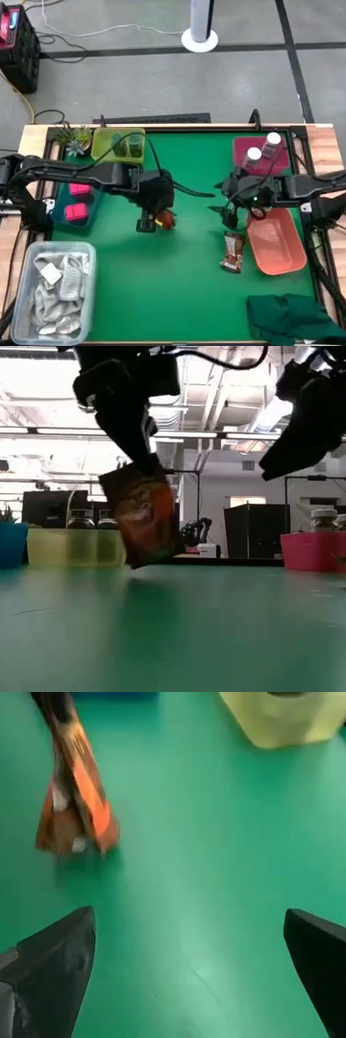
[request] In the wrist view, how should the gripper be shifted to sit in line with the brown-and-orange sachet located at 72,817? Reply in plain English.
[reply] 8.0 cm left and 0.8 cm up to line up with the brown-and-orange sachet located at 72,817.
